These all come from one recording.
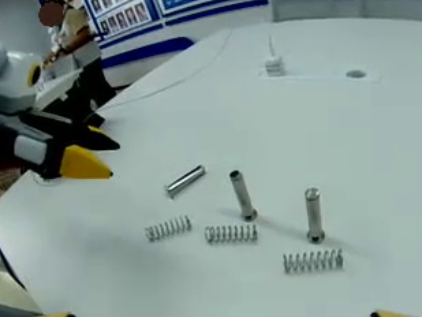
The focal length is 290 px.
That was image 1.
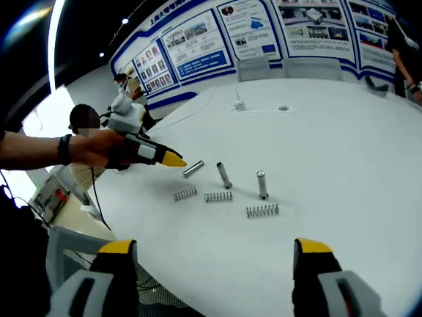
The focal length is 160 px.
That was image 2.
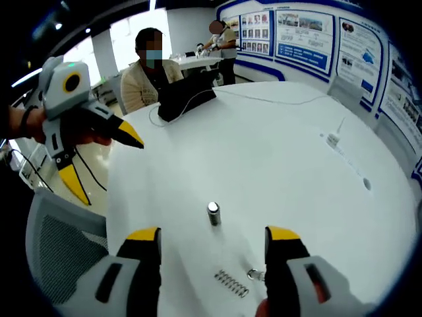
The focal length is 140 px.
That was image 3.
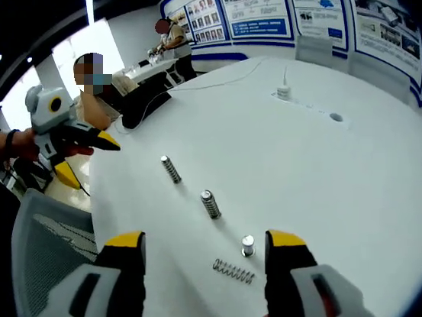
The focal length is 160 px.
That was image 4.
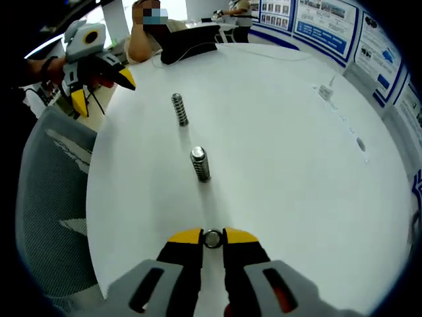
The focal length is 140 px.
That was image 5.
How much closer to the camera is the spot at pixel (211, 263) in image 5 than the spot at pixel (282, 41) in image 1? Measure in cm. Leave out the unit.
68.0
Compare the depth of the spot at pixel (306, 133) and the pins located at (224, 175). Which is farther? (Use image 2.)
spot at pixel (306, 133)
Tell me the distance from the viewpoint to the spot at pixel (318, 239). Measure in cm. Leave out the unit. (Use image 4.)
15.7
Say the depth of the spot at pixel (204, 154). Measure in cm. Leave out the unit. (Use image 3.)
29.8
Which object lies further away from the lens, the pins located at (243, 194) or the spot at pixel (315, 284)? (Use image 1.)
pins located at (243, 194)
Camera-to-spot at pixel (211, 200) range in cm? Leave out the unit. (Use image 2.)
28.4
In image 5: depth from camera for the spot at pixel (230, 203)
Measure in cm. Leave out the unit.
15.7
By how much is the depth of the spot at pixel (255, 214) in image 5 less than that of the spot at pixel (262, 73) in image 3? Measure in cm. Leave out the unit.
224.5
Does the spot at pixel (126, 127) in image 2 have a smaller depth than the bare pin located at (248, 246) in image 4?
no
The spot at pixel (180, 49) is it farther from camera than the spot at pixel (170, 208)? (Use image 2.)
yes
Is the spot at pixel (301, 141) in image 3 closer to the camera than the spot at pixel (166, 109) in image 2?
yes
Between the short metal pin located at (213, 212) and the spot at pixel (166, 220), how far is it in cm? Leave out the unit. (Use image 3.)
9.7
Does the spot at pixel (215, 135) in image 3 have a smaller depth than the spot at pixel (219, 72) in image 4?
yes
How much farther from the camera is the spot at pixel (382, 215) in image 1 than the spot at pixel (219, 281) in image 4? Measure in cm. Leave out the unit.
8.4
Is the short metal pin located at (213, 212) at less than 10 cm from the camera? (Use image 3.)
no
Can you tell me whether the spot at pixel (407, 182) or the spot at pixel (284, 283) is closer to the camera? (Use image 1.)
spot at pixel (284, 283)
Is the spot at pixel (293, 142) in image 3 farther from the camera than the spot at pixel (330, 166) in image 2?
yes
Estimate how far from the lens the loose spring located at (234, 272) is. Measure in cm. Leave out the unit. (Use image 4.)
15.8
